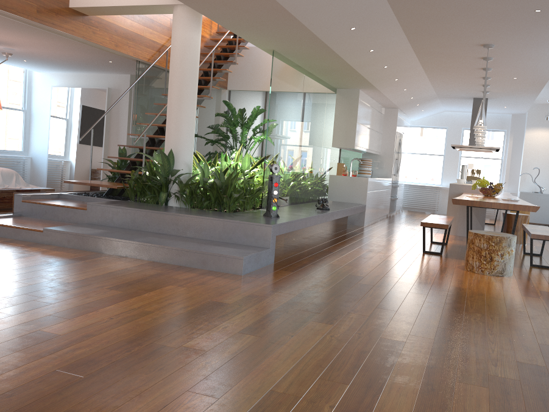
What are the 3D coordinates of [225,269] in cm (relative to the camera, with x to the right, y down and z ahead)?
(-41, 53, 449)

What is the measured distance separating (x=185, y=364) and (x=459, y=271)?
146 inches

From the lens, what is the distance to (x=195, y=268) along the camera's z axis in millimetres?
4582

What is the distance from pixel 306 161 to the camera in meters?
7.96

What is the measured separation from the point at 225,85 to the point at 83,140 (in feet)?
9.46

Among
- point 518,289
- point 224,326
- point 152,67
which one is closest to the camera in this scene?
point 224,326

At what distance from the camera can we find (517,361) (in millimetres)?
2828

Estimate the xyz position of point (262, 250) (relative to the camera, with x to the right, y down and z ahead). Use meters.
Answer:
(-0.11, 0.40, 4.82)

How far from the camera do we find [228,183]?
5.83 metres

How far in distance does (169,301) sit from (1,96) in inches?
337

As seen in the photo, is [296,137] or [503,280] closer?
[503,280]

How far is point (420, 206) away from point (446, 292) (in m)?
9.57

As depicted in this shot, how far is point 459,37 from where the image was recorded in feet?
20.1

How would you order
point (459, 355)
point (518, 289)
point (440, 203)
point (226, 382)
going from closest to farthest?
1. point (226, 382)
2. point (459, 355)
3. point (518, 289)
4. point (440, 203)

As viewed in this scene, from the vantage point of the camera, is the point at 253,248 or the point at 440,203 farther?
the point at 440,203

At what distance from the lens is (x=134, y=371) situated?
92.0 inches

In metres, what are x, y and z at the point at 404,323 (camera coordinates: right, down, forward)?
(0.82, 0.74, 3.39)

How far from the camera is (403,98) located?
33.2ft

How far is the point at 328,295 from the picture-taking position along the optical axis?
3965mm

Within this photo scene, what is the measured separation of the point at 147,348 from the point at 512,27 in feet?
16.3

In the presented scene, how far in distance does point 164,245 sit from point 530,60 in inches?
210

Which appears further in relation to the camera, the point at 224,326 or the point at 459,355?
the point at 224,326

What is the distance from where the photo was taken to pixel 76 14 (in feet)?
21.5
